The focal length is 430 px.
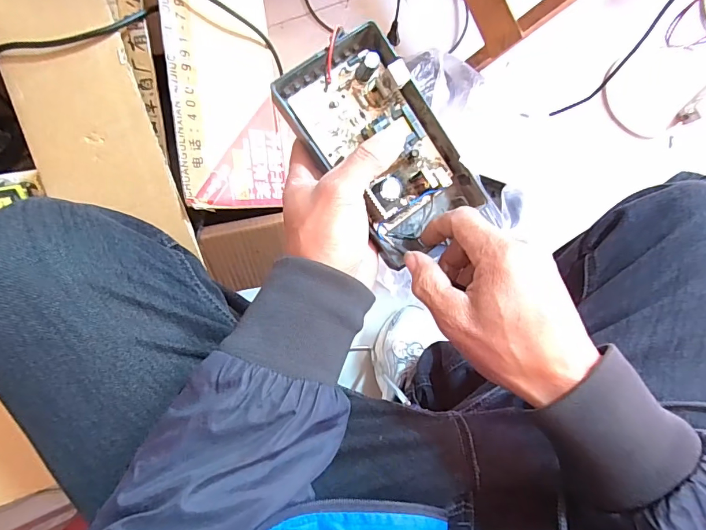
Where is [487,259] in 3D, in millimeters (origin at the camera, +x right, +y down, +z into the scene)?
(83, -3, 264)

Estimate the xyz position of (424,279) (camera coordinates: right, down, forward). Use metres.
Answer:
(0.049, 0.010, 0.289)

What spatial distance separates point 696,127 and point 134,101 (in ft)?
3.20

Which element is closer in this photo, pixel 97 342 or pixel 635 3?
pixel 97 342

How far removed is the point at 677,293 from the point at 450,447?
0.767ft

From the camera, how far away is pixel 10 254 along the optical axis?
0.808 feet

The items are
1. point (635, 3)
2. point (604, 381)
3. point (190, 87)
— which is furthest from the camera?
point (635, 3)

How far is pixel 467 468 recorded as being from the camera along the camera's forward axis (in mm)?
328

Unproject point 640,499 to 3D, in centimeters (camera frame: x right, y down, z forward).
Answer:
(15.6, 12.7, 23.1)

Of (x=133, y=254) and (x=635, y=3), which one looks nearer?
(x=133, y=254)

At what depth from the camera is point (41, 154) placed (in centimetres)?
45.2

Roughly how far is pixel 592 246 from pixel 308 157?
29.5cm

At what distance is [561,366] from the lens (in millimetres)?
249

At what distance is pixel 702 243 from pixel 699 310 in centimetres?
5.7

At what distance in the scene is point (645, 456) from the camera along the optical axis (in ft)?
0.76

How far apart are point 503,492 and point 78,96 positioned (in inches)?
21.20

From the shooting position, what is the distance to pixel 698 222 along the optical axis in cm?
37.2

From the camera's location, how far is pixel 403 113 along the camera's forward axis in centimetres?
31.1

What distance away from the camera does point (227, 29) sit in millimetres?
450

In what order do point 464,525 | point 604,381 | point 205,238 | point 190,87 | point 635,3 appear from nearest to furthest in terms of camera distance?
point 604,381, point 464,525, point 190,87, point 205,238, point 635,3

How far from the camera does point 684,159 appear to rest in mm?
833

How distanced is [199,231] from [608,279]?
1.365 ft
